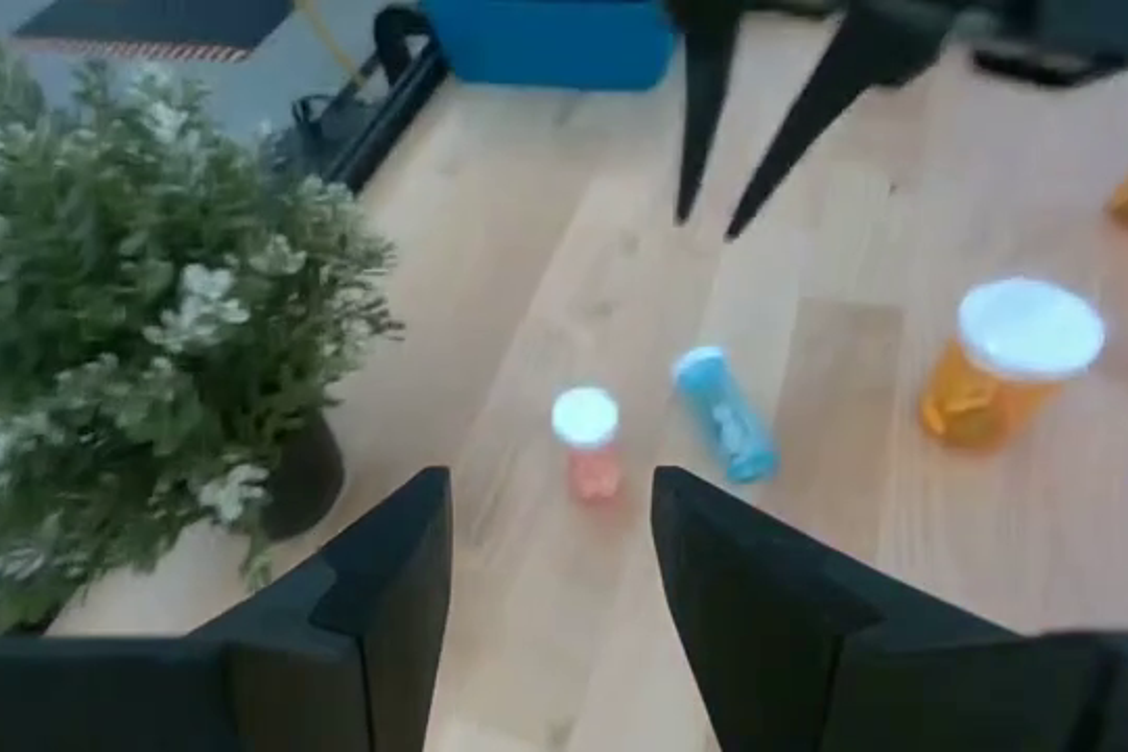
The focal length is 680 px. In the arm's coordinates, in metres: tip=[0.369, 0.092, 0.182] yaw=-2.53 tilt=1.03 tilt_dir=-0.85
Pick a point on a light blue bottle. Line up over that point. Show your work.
Light blue bottle: pixel (732, 427)
Where the gripper would land: (611, 739)
Offset right in the picture ≈ 0.066 m
Offset up in the picture ≈ 0.119 m
Picture right, in the arm's axes = (cos(yaw), sin(yaw)) = (cos(-2.53), sin(-2.53)) = (-0.819, -0.574)
Picture up, in the arm's axes = (-sin(yaw), cos(yaw)) = (0.574, -0.819)
Move = offset right × picture right + offset up × picture up = 0.066 × (-0.819, -0.574) + 0.119 × (0.574, -0.819) = (0.014, -0.135) m
New position = tip + move = (0.369, 0.092) + (0.014, -0.135) = (0.383, -0.043) m
Length of the move = √(0.014² + (-0.135)²) = 0.136 m
Lined up to begin with (within 0.02 m)? 0.136 ≥ 0.02, so no
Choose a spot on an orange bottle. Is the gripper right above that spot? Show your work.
Orange bottle: pixel (1024, 345)
Where the gripper would land: (611, 739)
Offset right in the picture ≈ 0.164 m
Offset up in the picture ≈ 0.110 m
Picture right, in the arm's axes = (cos(yaw), sin(yaw)) = (cos(-2.53), sin(-2.53)) = (-0.819, -0.574)
Picture up, in the arm's axes = (-sin(yaw), cos(yaw)) = (0.574, -0.819)
Move = offset right × picture right + offset up × picture up = 0.164 × (-0.819, -0.574) + 0.110 × (0.574, -0.819) = (-0.071, -0.184) m
New position = tip + move = (0.369, 0.092) + (-0.071, -0.184) = (0.298, -0.092) m
Length of the move = √((-0.071)² + (-0.184)²) = 0.197 m
Lined up (within 0.02 m)? 0.197 ≥ 0.02, so no
